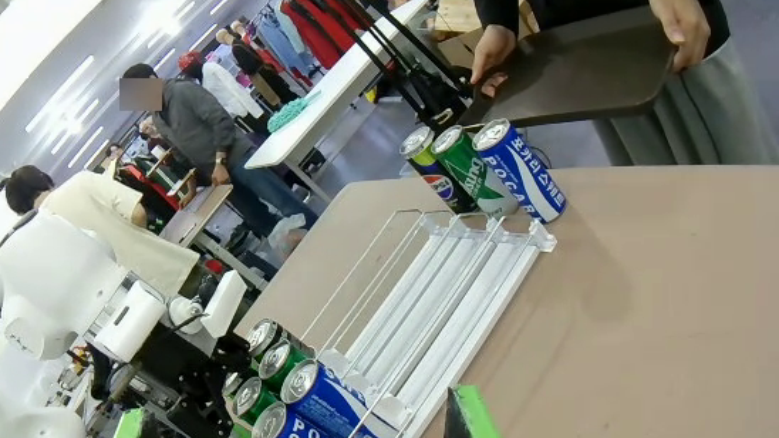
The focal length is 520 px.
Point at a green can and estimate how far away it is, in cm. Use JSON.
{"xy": [455, 150], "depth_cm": 61.2}
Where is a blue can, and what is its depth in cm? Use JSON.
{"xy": [313, 391], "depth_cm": 47.8}
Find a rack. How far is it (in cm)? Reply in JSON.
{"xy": [435, 278], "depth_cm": 67.9}
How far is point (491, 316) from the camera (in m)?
0.550
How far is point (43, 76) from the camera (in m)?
3.808
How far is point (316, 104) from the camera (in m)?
2.229
